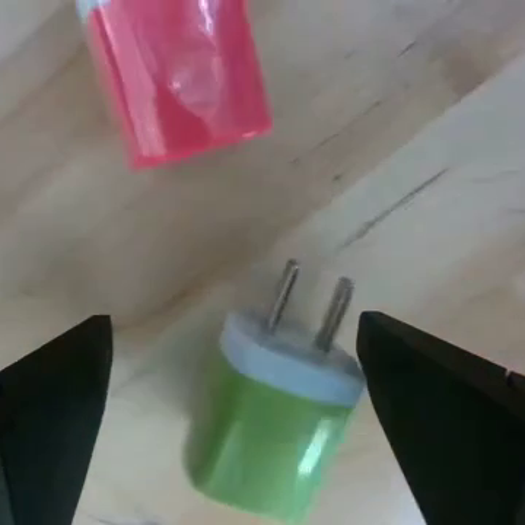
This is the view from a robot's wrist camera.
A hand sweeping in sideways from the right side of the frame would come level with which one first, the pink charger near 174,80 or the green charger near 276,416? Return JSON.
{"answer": "the green charger"}
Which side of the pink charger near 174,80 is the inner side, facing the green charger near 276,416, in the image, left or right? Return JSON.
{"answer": "right"}
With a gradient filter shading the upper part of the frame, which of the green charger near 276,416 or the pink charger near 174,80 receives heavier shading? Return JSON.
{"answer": "the pink charger"}
